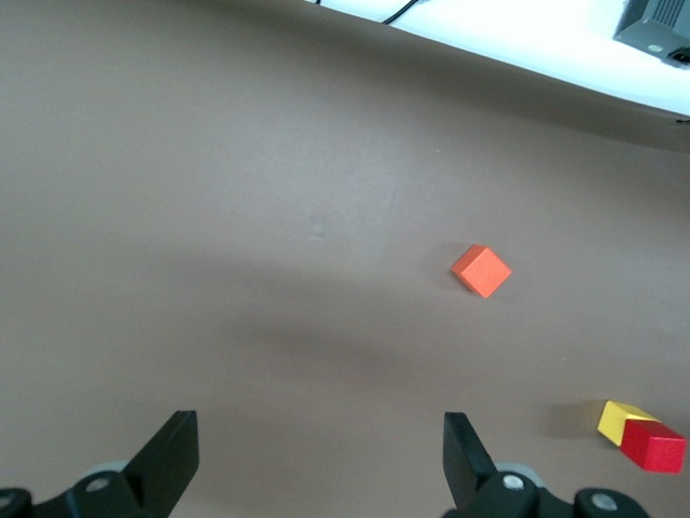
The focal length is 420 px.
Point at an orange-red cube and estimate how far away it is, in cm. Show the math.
Location: (480, 269)
Opposite edges: (464, 253), (497, 286)
Apparent size = sqrt((497 - 464)**2 + (286 - 253)**2) = 47 px
Real size ~ 6.1 cm
Depth = focal length * real size / apparent size = 420 * 6.1 / 47 = 54.5 cm
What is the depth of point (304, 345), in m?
0.59
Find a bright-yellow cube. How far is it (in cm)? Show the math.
Location: (617, 412)
Opposite edges: (613, 442), (635, 406)
Apparent size = sqrt((635 - 613)**2 + (442 - 406)**2) = 42 px
Real size ~ 6.1 cm
Depth = focal length * real size / apparent size = 420 * 6.1 / 42 = 61.0 cm
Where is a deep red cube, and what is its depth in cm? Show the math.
Location: (650, 445)
Opposite edges: (649, 471), (658, 422)
Apparent size = sqrt((658 - 649)**2 + (471 - 422)**2) = 50 px
Real size ~ 6.6 cm
Depth = focal length * real size / apparent size = 420 * 6.6 / 50 = 55.4 cm
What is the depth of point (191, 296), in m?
0.58
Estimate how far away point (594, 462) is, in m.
0.64
